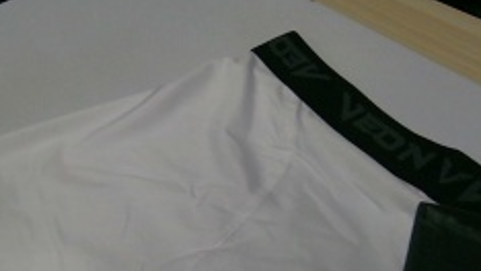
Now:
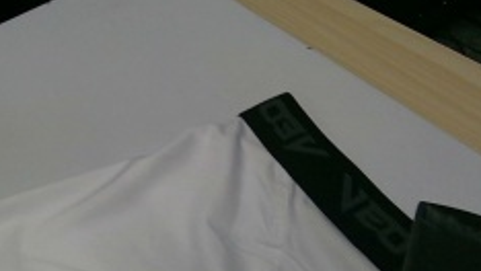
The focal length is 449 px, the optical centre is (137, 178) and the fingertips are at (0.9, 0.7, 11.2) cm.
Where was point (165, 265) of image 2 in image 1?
[190, 166]
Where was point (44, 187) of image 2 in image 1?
[80, 111]
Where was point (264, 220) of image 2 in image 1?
[275, 129]
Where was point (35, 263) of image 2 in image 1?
[76, 169]
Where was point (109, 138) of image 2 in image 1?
[136, 73]
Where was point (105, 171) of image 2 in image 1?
[134, 97]
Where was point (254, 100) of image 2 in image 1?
[264, 38]
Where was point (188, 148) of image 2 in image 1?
[206, 77]
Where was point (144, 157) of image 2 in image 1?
[168, 84]
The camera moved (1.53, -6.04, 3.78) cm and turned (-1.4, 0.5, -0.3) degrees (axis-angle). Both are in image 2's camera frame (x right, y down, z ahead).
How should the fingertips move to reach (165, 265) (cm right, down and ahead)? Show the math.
Match in image 1: (190, 166)
Lens distortion: small
With the camera's turn undone = (190, 166) rotated by (1.4, -0.5, 0.3) degrees = (186, 155)
Disparity in y = 155 - 265 = -110 px
Pixels from centre = 155 - 178 = -23 px
Depth = (focal length * move down - pixels from centre * move ahead) / disparity = (449 * (-6.04) - (-23) * 3.78) / (-110) = (-2711.96 - (-86.94)) / (-110) = -2625.02 / (-110) = 23.9 cm
Right of the camera = (x - centre x) * depth / focal length = (165 - 137) * 23.9 / 449 = 1.5 cm
Down from the camera = (y - centre y) * depth / focal length = (265 - 178) * 23.9 / 449 = 4.6 cm
Offset = (right, down, depth) - fingertips = (1.5, 4.6, 23.9) - (0.9, 0.7, 11.2) = (0.6, 3.9, 12.7) cm
If I closed now, would that point be between the fingertips? no
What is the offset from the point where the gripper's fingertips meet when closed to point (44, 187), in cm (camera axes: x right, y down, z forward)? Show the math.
Match in image 1: (80, 111)
Lens distortion: small
With the camera's turn undone = (80, 111) rotated by (1.4, -0.5, 0.3) degrees = (76, 99)
Disparity in y = 99 - 187 = -88 px
Pixels from centre = 99 - 178 = -79 px
Depth = (focal length * move down - pixels from centre * move ahead) / disparity = (449 * (-6.04) - (-79) * 3.78) / (-88) = (-2711.96 - (-298.62)) / (-88) = -2413.34 / (-88) = 27.4 cm
Right of the camera = (x - centre x) * depth / focal length = (44 - 137) * 27.4 / 449 = -5.7 cm
Down from the camera = (y - centre y) * depth / focal length = (187 - 178) * 27.4 / 449 = 0.5 cm
Offset = (right, down, depth) - fingertips = (-5.7, 0.5, 27.4) - (0.9, 0.7, 11.2) = (-6.6, -0.2, 16.2) cm
If I closed now, would that point be between the fingertips? no
